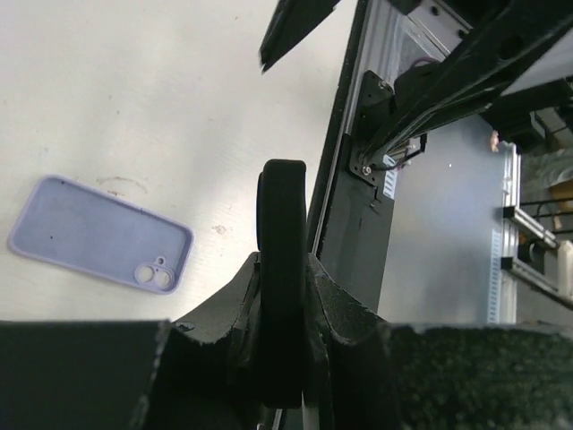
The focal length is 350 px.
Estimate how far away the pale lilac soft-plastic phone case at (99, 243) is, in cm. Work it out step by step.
True size: about 7.6 cm
Edges: (89, 274), (114, 198)
Size in pixels = sqrt((114 - 89)^2 + (274 - 198)^2) = 80 px
Depth = focal length * true size / size in pixels = 350 * 7.6 / 80 = 33.2 cm
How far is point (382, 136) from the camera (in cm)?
18.4
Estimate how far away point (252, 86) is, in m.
0.466
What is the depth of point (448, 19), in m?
0.195
